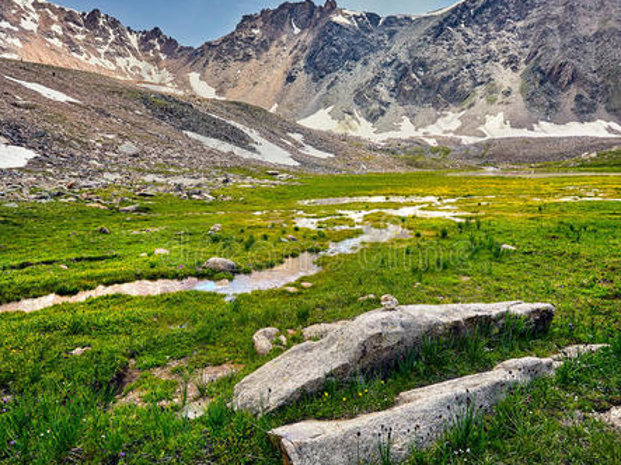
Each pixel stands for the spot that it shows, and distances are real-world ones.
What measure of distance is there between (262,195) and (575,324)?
56.2m

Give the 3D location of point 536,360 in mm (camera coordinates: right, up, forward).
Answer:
(5259, -2998, 7055)

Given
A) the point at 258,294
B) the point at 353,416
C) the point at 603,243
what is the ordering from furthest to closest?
the point at 603,243 > the point at 258,294 > the point at 353,416

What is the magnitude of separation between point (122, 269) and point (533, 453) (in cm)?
1993

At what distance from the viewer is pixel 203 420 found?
6.68 meters

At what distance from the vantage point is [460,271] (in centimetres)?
1656

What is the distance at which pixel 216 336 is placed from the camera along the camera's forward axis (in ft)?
37.3

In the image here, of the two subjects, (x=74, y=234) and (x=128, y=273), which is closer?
(x=128, y=273)

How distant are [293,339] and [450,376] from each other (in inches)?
207

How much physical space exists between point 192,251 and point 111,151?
6926 cm

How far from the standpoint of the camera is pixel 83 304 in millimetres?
14371

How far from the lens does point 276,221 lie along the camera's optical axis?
3658 centimetres

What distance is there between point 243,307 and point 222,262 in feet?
21.6

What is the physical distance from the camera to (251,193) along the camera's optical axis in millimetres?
62241

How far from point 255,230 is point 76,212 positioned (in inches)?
822

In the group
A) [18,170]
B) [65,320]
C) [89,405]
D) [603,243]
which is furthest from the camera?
[18,170]

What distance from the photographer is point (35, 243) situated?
2464 centimetres

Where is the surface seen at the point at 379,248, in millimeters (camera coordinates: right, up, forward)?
(5159, -1254, 23378)

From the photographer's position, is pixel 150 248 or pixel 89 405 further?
pixel 150 248

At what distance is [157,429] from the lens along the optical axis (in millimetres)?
6494

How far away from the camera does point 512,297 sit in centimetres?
1258

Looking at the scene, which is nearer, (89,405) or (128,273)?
(89,405)

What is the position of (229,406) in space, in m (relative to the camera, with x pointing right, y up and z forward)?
(-1.80, -3.91, 7.06)
